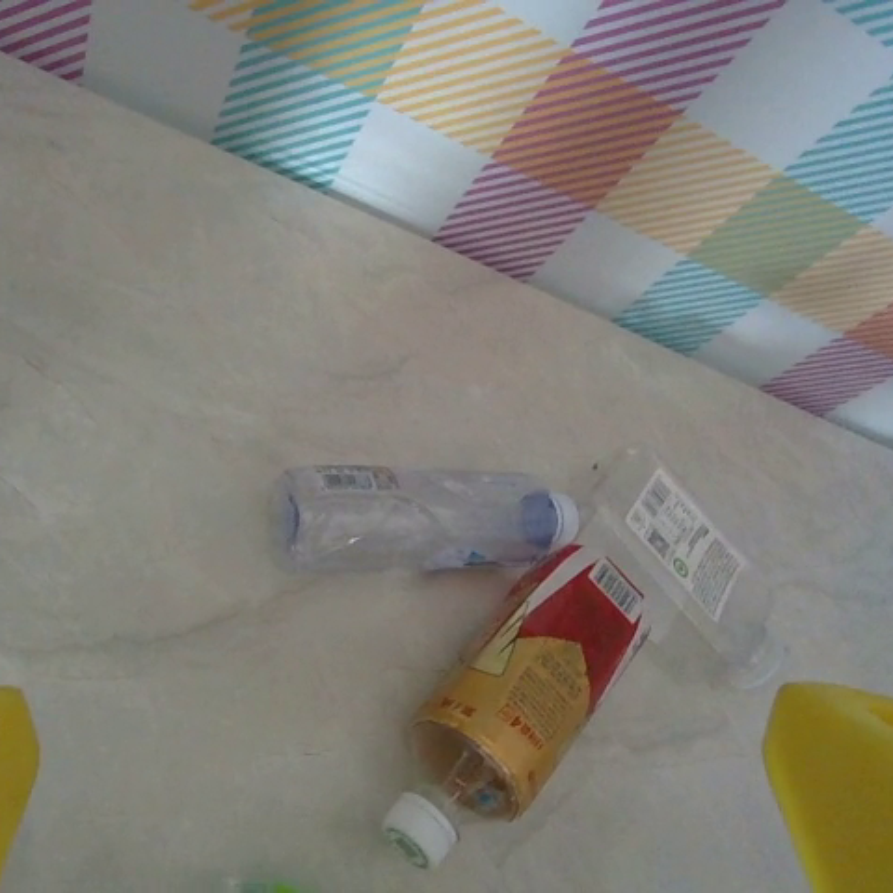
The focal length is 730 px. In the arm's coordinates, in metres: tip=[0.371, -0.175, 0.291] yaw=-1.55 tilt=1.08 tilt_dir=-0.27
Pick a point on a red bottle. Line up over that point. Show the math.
Red bottle: at (544, 674)
Going straight down, the gripper lands at: (88, 841)
Error right in the image ≈ 0.185 m
Error up in the image ≈ 0.073 m
Image right, in the arm's axes = (cos(yaw), sin(yaw)) = (cos(-1.55), sin(-1.55)) = (0.021, -1.000)
Image up, in the arm's axes = (-sin(yaw), cos(yaw)) = (1.000, 0.021)
Move = error right · image right + error up · image up = 0.185 · (0.021, -1.000) + 0.073 · (1.000, 0.021) = (0.077, -0.183) m
New position = tip + move = (0.371, -0.175) + (0.077, -0.183) = (0.448, -0.358) m
Length of the move = √(0.077² + (-0.183)²) = 0.199 m
Lined up already (within 0.02 m)? 0.199 ≥ 0.02, so no
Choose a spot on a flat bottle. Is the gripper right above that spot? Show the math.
Flat bottle: at (683, 555)
Going straight down, the gripper lands at: (88, 841)
Error right in the image ≈ 0.309 m
Error up in the image ≈ 0.162 m
Image right, in the arm's axes = (cos(yaw), sin(yaw)) = (cos(-1.55), sin(-1.55)) = (0.021, -1.000)
Image up, in the arm's axes = (-sin(yaw), cos(yaw)) = (1.000, 0.021)
Move = error right · image right + error up · image up = 0.309 · (0.021, -1.000) + 0.162 · (1.000, 0.021) = (0.168, -0.306) m
New position = tip + move = (0.371, -0.175) + (0.168, -0.306) = (0.539, -0.481) m
Length of the move = √(0.168² + (-0.306)²) = 0.349 m
Lined up (within 0.02 m)? 0.349 ≥ 0.02, so no
